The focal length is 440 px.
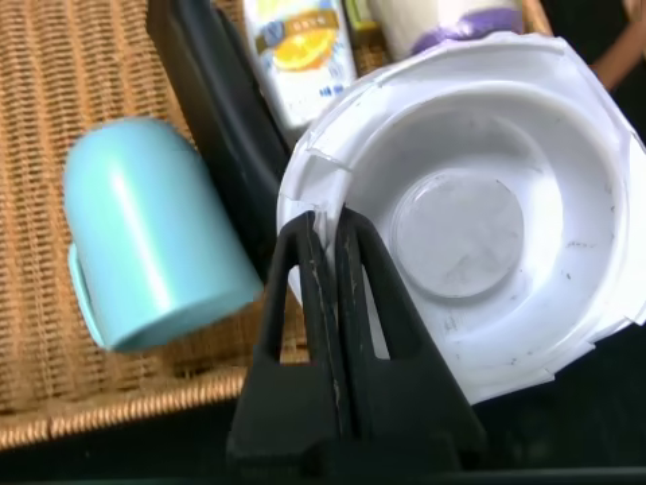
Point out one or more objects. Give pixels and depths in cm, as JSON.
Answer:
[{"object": "teal cup", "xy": [147, 249], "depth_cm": 17.7}]

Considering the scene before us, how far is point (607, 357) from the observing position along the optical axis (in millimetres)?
259

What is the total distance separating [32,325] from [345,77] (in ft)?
0.754

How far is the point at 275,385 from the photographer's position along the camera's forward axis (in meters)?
0.074

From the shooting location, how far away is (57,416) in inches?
7.11

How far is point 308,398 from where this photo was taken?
7.2 cm

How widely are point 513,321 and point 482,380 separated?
0.066ft

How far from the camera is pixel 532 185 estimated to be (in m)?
0.133

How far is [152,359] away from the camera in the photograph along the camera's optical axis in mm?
241

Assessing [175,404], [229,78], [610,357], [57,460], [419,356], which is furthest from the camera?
[610,357]

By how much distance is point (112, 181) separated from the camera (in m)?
0.184

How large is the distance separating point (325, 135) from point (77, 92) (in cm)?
23.6

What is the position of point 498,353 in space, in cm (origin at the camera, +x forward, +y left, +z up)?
(12.9, -5.0, -3.2)

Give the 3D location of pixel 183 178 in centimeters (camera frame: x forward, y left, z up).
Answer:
(19.6, 6.5, 3.0)

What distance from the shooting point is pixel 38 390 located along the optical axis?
23.4cm

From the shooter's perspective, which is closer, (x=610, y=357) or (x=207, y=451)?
(x=207, y=451)

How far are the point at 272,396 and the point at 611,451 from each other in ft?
0.843

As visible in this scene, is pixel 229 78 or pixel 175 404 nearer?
pixel 175 404
